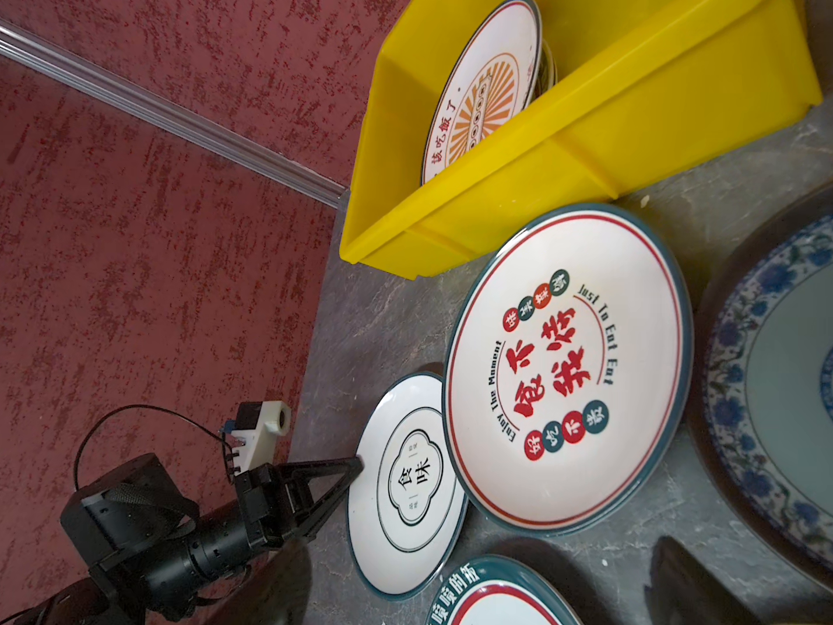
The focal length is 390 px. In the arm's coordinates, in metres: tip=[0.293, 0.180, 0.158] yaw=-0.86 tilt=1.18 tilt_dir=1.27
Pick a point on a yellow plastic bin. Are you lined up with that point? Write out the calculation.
Yellow plastic bin: pixel (685, 76)
Going straight down, the gripper lands at: (722, 548)
Offset right in the image ~ 0.058 m (measured parallel to the ground, though from here the point appears left of the landing spot)
Offset up in the image ~ 0.172 m
Image right, in the arm's axes = (cos(yaw), sin(yaw)) = (cos(-0.86), sin(-0.86)) = (0.652, -0.758)
Image up, in the arm's axes = (-sin(yaw), cos(yaw)) = (0.758, 0.652)
Move = offset right * image right + offset up * image up = 0.058 * (0.652, -0.758) + 0.172 * (0.758, 0.652) = (0.168, 0.068) m
Target = tip + move = (0.293, 0.180) + (0.168, 0.068) = (0.461, 0.248) m
Length of the move = sqrt(0.168**2 + 0.068**2) = 0.181 m
Lined up (within 0.02 m)? 0.181 >= 0.02, so no
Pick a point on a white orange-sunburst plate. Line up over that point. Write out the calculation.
White orange-sunburst plate: pixel (490, 85)
Going straight down, the gripper lands at: (722, 548)
Offset right in the image ~ -0.088 m
Offset up in the image ~ 0.355 m
Image right, in the arm's axes = (cos(yaw), sin(yaw)) = (cos(-0.86), sin(-0.86)) = (0.652, -0.758)
Image up, in the arm's axes = (-sin(yaw), cos(yaw)) = (0.758, 0.652)
Move = offset right * image right + offset up * image up = -0.088 * (0.652, -0.758) + 0.355 * (0.758, 0.652) = (0.212, 0.298) m
Target = tip + move = (0.293, 0.180) + (0.212, 0.298) = (0.505, 0.478) m
Length of the move = sqrt(0.212**2 + 0.298**2) = 0.366 m
Already lined up (within 0.02 m)? 0.366 >= 0.02, so no
